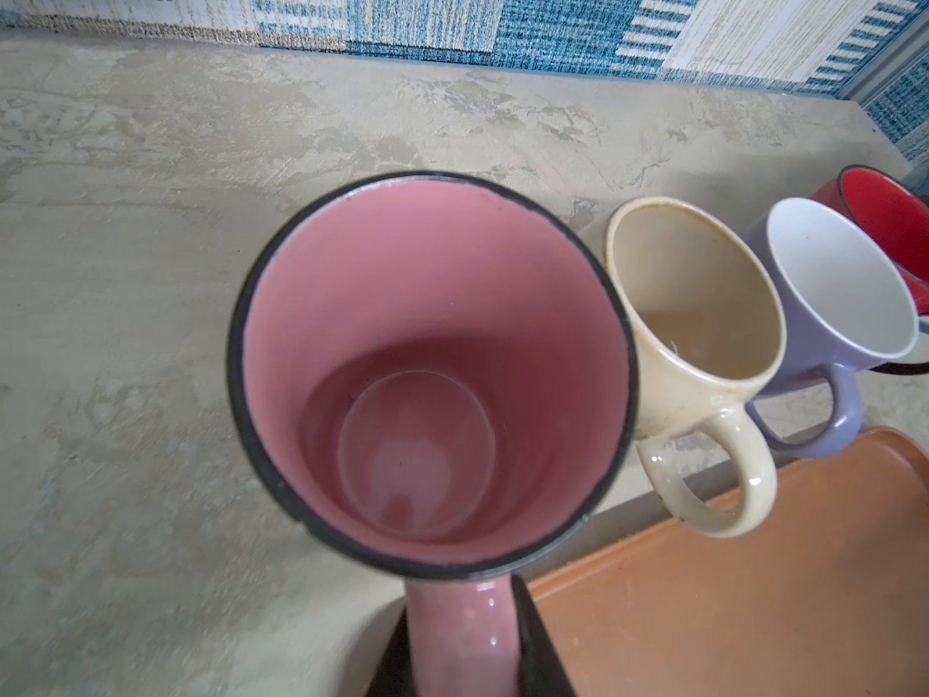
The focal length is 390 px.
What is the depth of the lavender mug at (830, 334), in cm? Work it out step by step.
True size ≈ 12.4 cm
Edge pixels: (827, 207), (834, 452)
Size in pixels = √((834 − 827)² + (452 − 207)²) = 245 px
Depth = focal length × true size ÷ size in pixels = 390 × 12.4 ÷ 245 = 19.7 cm
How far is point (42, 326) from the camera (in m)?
0.170
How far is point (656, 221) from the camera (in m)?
0.180
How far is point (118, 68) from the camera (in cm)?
23.7
